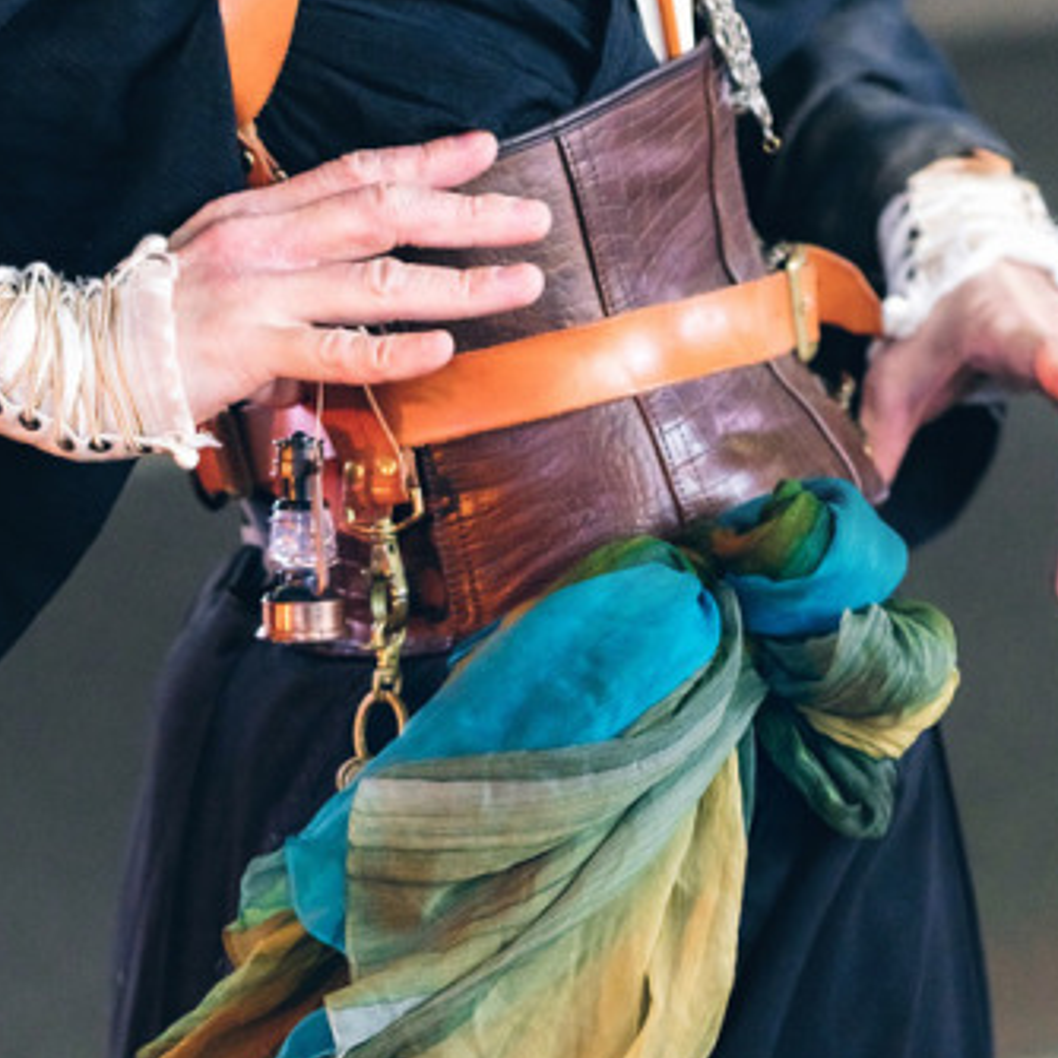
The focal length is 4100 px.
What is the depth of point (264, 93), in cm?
174.1
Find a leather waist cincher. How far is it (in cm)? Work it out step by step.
Position in the image: (584, 337)
Edges: (299, 641), (749, 229)
Span in the image = √((749 − 299)² + (641 − 229)²) = 610 px
True span ≈ 26.6 cm
Depth = focal length × true span ÷ span in the image = 4100 × 26.6 ÷ 610 = 178.8 cm
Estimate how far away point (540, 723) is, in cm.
170.9
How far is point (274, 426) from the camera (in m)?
1.834
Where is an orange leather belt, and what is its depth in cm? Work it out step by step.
Position in the image: (581, 369)
Edges: (207, 476), (866, 286)
Span in the image = √((866 − 207)² + (476 − 286)²) = 686 px
True span ≈ 29.9 cm
Depth = focal length × true span ÷ span in the image = 4100 × 29.9 ÷ 686 = 178.7 cm
